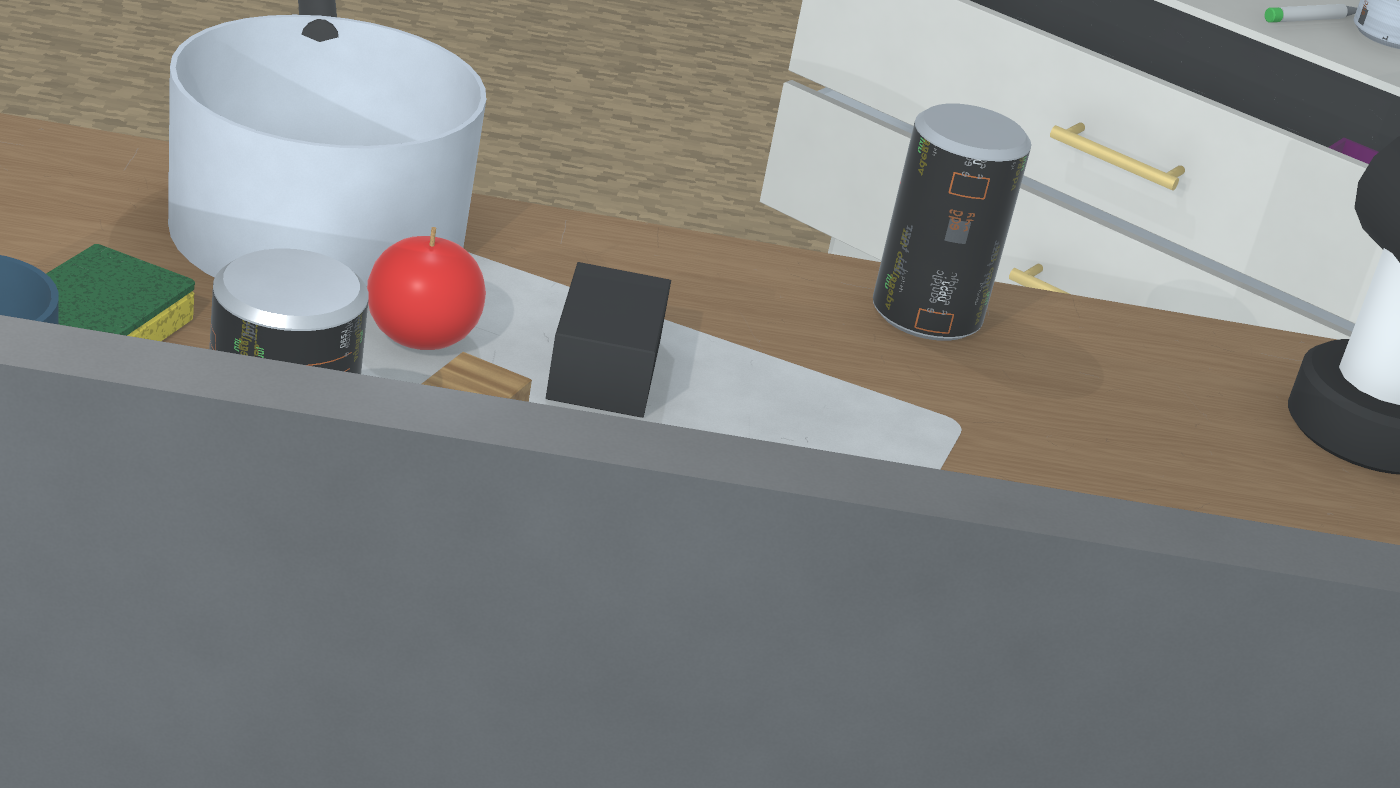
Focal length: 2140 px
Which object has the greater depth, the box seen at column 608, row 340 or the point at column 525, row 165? point at column 525, row 165
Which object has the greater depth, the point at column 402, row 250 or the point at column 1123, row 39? point at column 1123, row 39
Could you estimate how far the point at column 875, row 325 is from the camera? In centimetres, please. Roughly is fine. 123
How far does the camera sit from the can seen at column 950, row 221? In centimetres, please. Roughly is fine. 118
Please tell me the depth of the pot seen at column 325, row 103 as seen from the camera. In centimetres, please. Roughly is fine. 126
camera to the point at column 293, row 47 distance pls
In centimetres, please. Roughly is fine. 124
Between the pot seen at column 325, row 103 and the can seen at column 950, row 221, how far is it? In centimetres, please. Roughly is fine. 37
